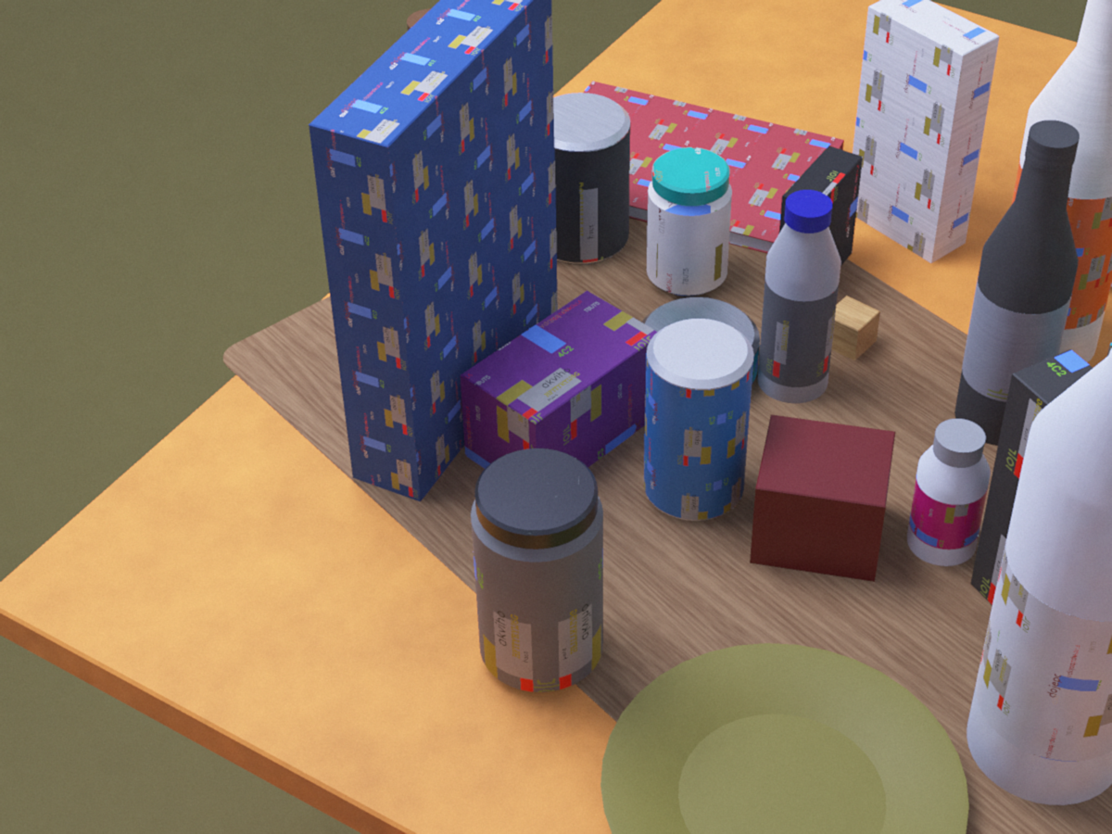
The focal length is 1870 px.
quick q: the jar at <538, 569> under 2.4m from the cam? Yes.
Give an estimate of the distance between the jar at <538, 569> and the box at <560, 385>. Looks like 0.20m.
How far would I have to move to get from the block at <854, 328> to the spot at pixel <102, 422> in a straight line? My estimate is 1.18m.
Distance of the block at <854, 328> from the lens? Maybe 1.31m.
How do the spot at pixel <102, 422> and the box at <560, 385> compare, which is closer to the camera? the box at <560, 385>
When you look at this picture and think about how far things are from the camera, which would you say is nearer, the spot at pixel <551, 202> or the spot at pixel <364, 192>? The spot at pixel <364, 192> is the nearer one.
